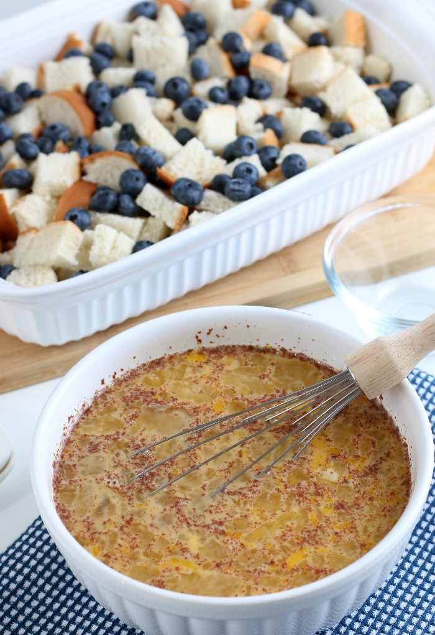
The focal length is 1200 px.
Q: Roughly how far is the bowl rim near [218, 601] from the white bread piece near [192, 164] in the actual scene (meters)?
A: approx. 0.418m
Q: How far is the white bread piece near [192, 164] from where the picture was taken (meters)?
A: approx. 0.900m
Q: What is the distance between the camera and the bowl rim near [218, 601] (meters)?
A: approx. 0.564m
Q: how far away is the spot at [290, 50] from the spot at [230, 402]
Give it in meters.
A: approx. 0.433m
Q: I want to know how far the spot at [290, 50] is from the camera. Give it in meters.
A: approx. 1.018m
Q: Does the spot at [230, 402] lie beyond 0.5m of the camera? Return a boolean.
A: true
